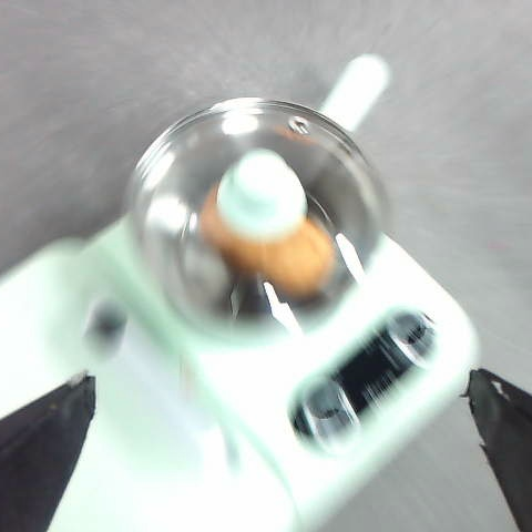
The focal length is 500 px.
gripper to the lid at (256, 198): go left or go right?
Left, I think.
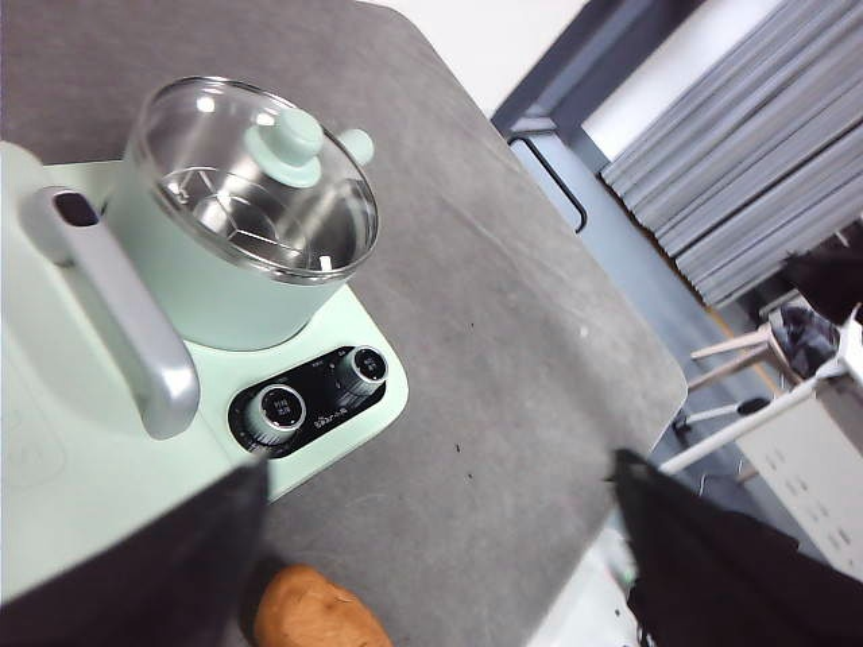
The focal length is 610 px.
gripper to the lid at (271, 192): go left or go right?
Left, I think.
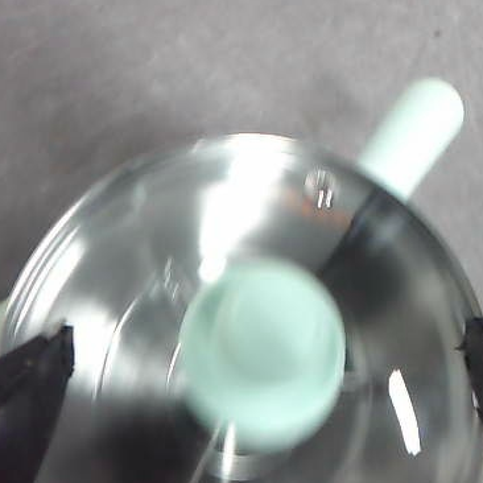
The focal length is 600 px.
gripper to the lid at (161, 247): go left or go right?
Left, I think.
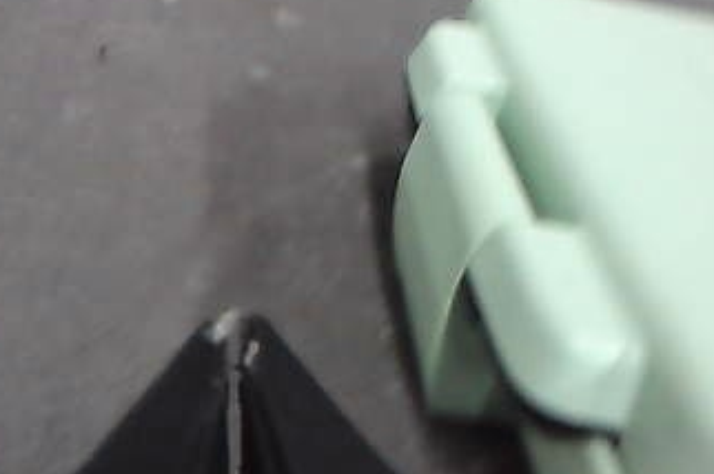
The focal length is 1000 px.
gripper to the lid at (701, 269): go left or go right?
Right, I think.
